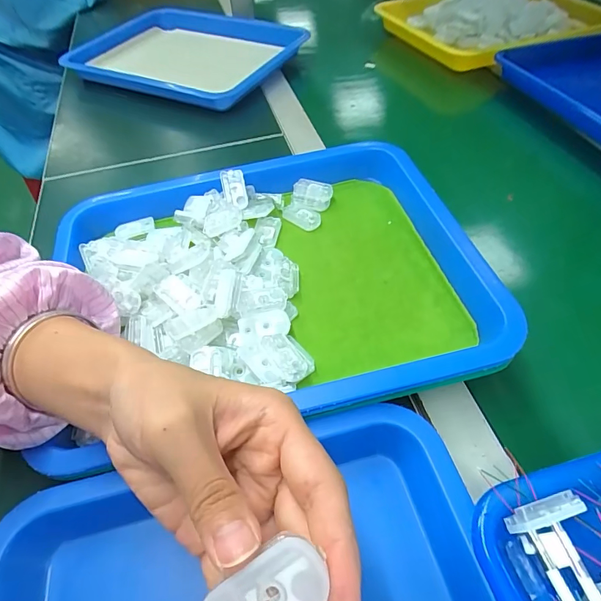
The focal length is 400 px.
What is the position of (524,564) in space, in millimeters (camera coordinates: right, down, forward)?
(118, 139, 212)

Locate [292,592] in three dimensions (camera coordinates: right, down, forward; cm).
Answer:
(-0.2, 8.5, 11.6)

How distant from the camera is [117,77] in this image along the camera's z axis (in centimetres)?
59.5

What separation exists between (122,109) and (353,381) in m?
0.595

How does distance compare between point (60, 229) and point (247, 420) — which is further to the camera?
point (60, 229)

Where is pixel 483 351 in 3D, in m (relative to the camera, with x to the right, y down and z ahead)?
(0.116, 0.032, 0.257)

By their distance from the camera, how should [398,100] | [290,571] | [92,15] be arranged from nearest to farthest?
[290,571] → [398,100] → [92,15]

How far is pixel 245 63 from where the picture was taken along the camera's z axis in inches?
29.73

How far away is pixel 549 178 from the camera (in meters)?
0.744

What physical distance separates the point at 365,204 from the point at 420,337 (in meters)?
0.156

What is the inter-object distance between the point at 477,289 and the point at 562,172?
1.921 feet

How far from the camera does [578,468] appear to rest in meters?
0.213

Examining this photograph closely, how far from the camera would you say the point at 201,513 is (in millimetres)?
132

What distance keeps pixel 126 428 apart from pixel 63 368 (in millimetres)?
77

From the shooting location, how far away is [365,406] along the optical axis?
9.98 inches

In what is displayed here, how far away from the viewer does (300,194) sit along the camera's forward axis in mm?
392

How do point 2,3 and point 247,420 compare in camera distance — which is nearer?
point 247,420

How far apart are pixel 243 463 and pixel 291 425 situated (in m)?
0.027

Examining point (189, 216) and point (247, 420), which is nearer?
point (247, 420)

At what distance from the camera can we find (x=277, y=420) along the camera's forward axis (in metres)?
0.155

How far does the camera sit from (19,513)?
0.221 metres

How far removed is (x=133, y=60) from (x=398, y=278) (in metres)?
0.710

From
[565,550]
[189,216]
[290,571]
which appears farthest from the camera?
[189,216]
